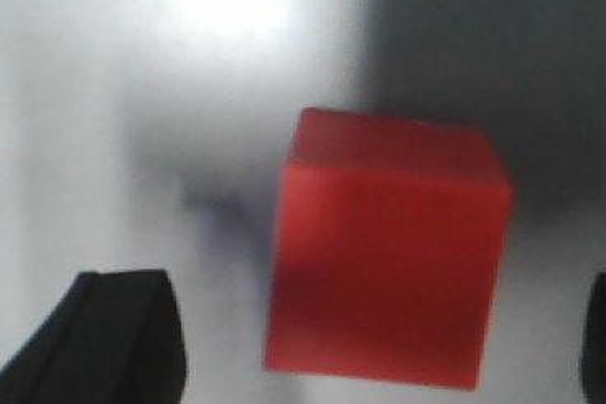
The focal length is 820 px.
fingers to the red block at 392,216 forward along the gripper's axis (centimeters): 1.0
